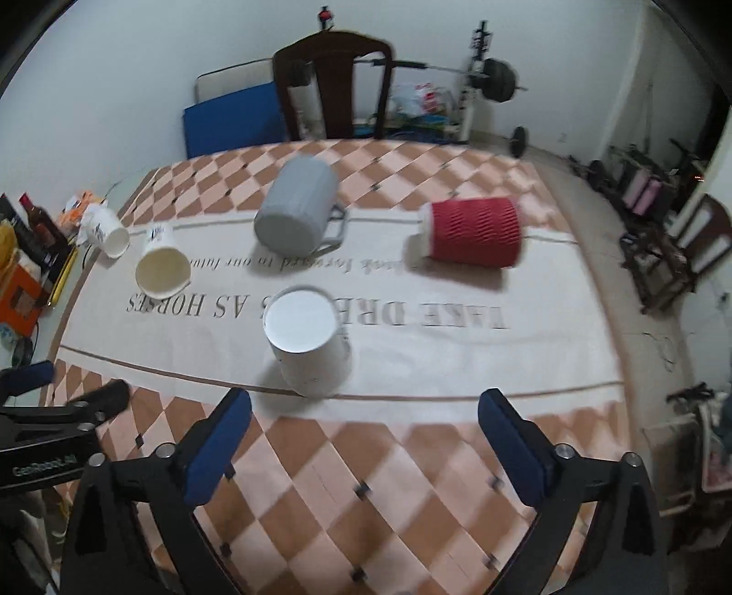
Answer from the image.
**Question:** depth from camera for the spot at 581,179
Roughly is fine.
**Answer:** Roughly 1713 millimetres from the viewpoint.

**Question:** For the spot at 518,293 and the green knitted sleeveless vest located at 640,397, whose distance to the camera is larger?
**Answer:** I don't see the green knitted sleeveless vest anywhere in the frame.

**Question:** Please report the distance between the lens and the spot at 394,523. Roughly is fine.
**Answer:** About 163 millimetres from the camera.

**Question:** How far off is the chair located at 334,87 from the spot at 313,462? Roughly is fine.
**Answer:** Best guess: 945 millimetres.

